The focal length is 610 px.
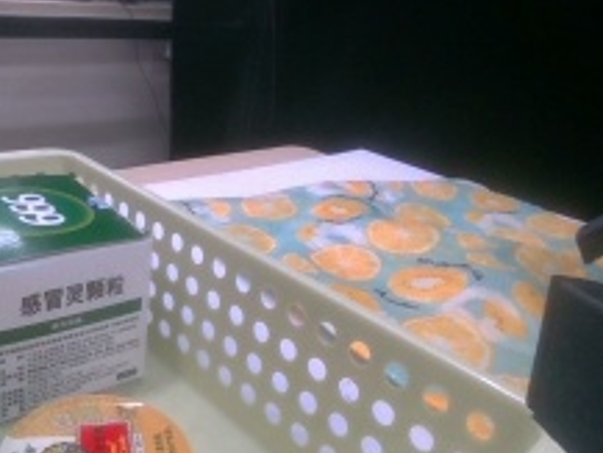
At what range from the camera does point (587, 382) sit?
0.086m

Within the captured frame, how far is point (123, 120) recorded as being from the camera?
1829 millimetres

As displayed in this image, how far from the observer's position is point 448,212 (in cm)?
57.4

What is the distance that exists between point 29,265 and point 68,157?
13.1 cm

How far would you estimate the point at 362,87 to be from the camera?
1.307m

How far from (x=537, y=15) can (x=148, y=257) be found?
3.048 feet

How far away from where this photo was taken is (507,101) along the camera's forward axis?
106.9 cm

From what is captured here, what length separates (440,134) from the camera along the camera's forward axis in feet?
3.854

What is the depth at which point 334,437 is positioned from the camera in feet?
0.747

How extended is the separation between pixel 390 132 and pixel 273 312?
1.062 metres

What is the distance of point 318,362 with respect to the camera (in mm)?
234

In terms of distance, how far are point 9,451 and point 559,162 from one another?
966 millimetres

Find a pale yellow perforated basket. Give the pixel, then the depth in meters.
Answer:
(295,346), 0.234 meters

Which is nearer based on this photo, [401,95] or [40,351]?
[40,351]

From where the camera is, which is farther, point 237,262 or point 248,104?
point 248,104

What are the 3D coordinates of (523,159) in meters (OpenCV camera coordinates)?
(0.349, -0.105, 1.059)

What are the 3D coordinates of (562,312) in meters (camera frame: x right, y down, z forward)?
(0.035, 0.012, 0.091)

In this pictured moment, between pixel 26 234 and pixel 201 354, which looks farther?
pixel 201 354
